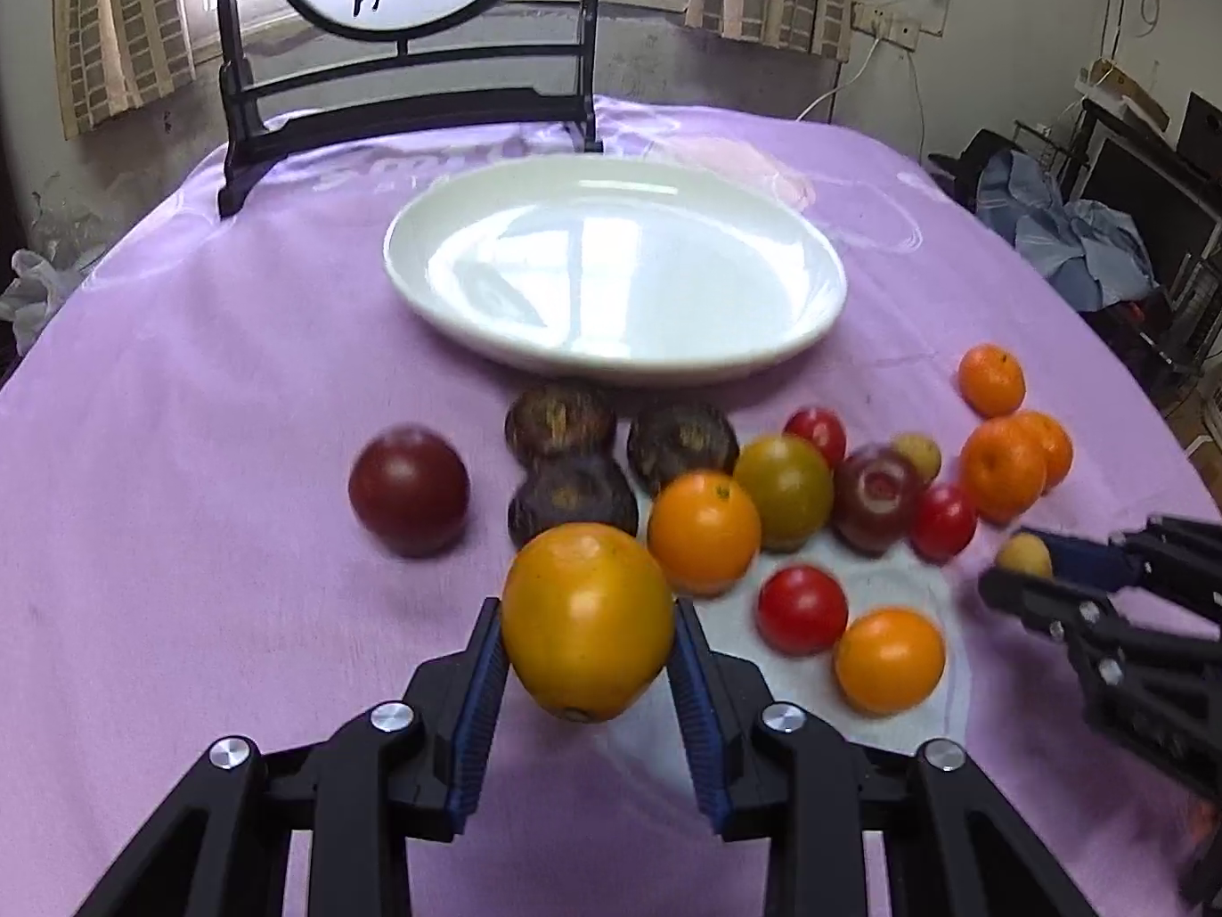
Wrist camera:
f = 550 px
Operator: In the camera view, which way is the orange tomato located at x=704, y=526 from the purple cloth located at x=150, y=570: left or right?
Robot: right
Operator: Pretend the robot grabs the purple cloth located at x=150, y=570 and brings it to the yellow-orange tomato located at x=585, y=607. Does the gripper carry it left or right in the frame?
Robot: right
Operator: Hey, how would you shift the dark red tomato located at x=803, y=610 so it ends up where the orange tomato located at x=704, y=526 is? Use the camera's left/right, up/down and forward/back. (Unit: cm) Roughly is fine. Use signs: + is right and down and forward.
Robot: [-3, -3, 1]
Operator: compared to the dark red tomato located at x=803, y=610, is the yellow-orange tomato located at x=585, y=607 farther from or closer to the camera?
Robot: closer
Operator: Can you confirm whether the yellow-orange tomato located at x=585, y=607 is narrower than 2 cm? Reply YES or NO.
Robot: NO
